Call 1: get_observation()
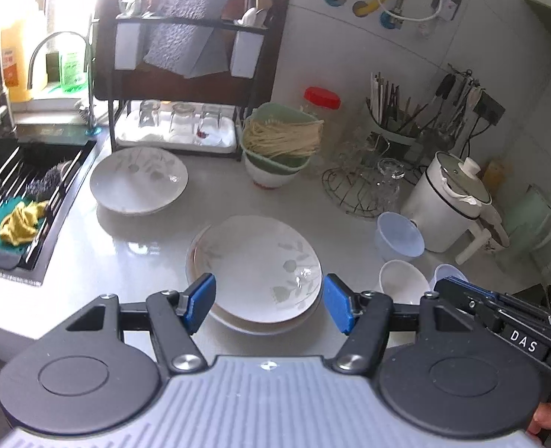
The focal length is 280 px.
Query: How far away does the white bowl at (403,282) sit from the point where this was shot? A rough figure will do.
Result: about 48 centimetres
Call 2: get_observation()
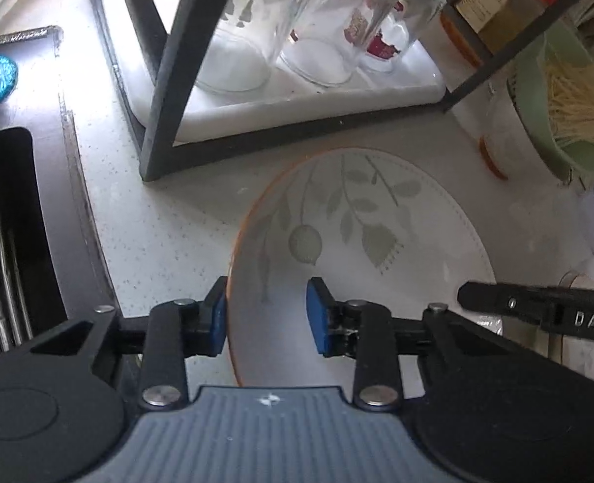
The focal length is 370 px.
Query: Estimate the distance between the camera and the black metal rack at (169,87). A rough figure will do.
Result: about 11 centimetres
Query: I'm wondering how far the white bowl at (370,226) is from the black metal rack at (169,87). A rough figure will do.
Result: about 14 centimetres
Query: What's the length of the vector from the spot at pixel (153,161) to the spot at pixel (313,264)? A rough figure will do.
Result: about 10 centimetres
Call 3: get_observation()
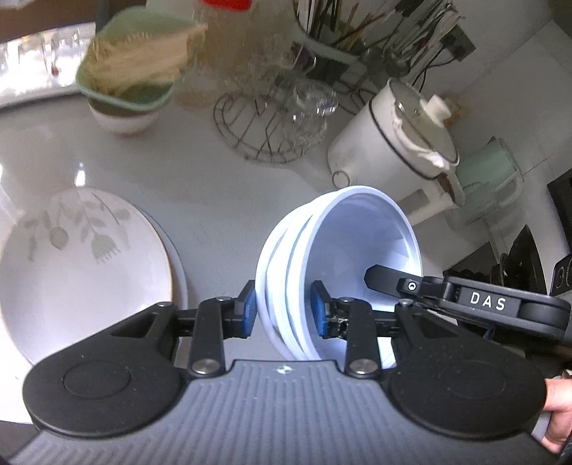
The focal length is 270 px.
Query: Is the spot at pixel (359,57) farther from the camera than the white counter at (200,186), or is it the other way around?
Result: the spot at pixel (359,57)
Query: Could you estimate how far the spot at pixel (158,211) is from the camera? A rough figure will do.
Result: about 29 centimetres
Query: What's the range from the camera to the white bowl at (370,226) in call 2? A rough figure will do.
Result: about 21 centimetres
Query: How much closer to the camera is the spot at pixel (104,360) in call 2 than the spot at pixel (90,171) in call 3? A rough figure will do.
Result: 19 centimetres
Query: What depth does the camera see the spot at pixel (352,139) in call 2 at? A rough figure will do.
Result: about 25 centimetres
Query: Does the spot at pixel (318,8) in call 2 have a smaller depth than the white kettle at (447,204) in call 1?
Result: yes
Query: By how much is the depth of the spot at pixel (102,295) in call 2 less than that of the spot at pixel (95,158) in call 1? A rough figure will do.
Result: 35 centimetres
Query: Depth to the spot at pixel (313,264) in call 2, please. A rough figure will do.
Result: about 20 centimetres
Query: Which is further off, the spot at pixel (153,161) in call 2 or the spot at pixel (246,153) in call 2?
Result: the spot at pixel (246,153) in call 2
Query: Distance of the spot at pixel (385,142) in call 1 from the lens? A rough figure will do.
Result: about 68 centimetres
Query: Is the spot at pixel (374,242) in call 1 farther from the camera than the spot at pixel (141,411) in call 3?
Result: yes
